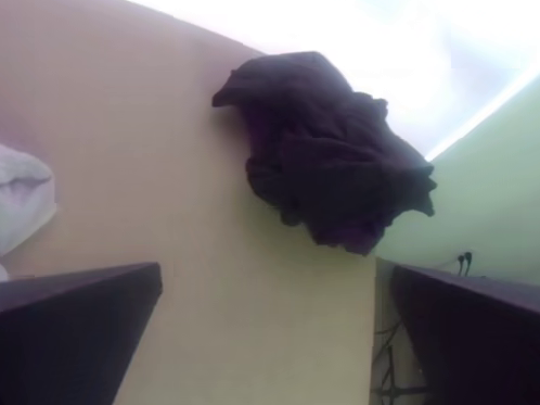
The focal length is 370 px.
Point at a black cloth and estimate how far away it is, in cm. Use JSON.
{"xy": [341, 174], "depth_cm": 38.2}
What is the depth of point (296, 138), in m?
0.41
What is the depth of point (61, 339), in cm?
5.7
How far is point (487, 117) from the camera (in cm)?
76.1
